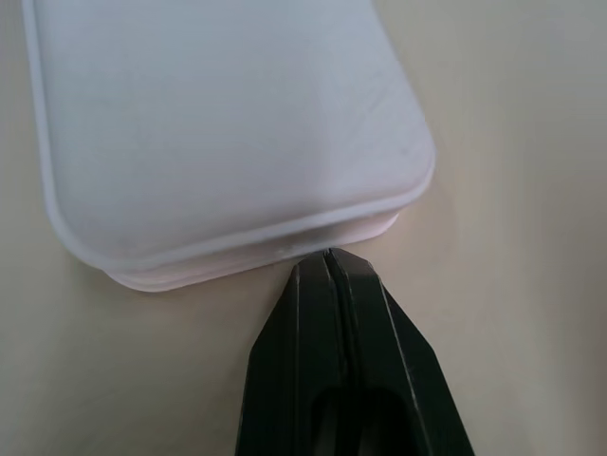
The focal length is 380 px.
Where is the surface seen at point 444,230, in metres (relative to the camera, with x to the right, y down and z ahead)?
(0.041, 0.001, 0.105)

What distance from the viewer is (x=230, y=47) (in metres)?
0.087

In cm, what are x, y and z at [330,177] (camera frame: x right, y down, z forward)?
(0.7, -1.1, 7.9)

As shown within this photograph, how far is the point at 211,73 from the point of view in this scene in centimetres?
8.4

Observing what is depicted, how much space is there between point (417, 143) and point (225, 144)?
0.043 metres

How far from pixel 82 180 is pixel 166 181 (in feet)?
0.053

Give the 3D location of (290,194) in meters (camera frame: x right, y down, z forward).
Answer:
(-0.002, -0.007, 0.076)

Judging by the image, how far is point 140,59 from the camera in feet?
0.273

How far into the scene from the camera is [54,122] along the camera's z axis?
0.076 m

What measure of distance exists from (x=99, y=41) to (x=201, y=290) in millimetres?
62

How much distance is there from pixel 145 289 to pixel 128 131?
0.119 feet

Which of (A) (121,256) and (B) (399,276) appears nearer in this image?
(A) (121,256)

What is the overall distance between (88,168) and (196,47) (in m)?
0.037

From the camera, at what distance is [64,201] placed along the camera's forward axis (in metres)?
0.071

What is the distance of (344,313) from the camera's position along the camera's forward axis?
0.212 feet

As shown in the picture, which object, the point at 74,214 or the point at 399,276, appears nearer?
the point at 74,214

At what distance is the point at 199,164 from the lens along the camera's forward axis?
0.076m

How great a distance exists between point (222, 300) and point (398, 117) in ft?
0.199

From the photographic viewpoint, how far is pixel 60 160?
73 millimetres

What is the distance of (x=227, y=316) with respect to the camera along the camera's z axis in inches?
3.55
